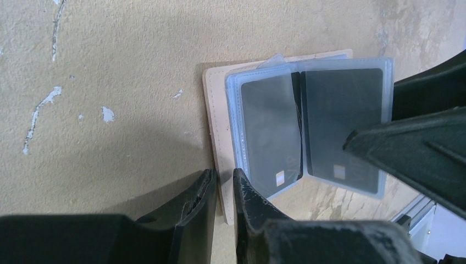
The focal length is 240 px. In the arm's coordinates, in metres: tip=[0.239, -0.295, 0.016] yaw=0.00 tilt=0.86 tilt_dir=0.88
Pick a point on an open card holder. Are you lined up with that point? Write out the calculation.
Open card holder: at (214, 110)
Going straight down, the gripper lands at: (221, 172)
Gap right in the picture ≈ -0.005 m
Gap up in the picture ≈ 0.040 m
Picture right, in the arm's axes = (cos(yaw), sin(yaw)) = (cos(0.00), sin(0.00)) = (1.000, 0.000)
Picture up, in the arm's axes = (-sin(yaw), cos(yaw)) = (0.000, 1.000)
Move = gap right × picture right + gap up × picture up = -0.005 × (1.000, 0.000) + 0.040 × (0.000, 1.000) = (-0.005, 0.040) m
New position = tip + move = (0.239, -0.295) + (-0.005, 0.040) = (0.234, -0.255) m
Length of the move = √((-0.005)² + 0.040²) = 0.040 m
Lined up (within 0.02 m)? 0.040 ≥ 0.02, so no
